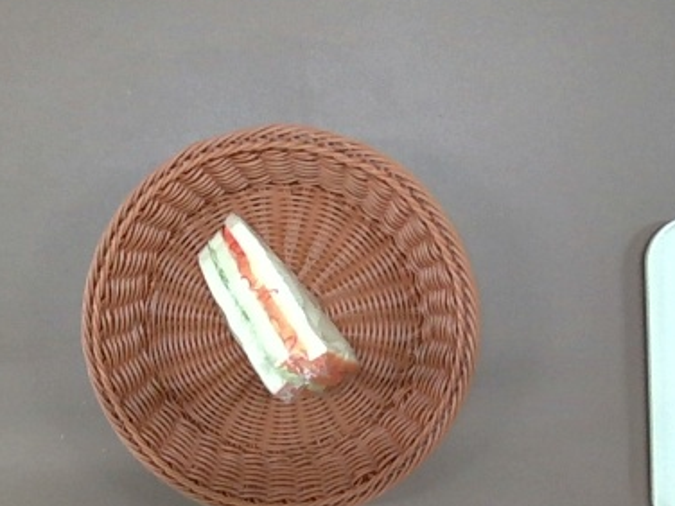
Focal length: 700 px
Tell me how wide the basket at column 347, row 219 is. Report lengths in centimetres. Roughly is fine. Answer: I'd put it at 29 centimetres.
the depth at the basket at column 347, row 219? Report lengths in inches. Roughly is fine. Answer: It's about 21 inches away.
